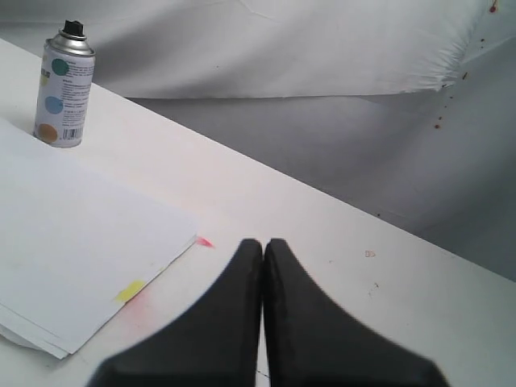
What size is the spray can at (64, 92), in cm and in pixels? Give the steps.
True size ≈ 16.3 cm
Edge pixels: (58, 147), (73, 21)
Size in pixels = √((73 − 58)² + (147 − 21)²) = 127 px
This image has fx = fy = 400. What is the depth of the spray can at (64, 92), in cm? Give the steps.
Depth = focal length × true size ÷ size in pixels = 400 × 16.3 ÷ 127 = 51.3 cm
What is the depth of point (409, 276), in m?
0.558
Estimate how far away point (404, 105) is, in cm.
87.4
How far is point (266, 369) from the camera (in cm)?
34.4
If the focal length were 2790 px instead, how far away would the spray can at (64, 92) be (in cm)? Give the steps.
Depth = focal length × true size ÷ size in pixels = 2790 × 16.3 ÷ 127 = 358.1 cm
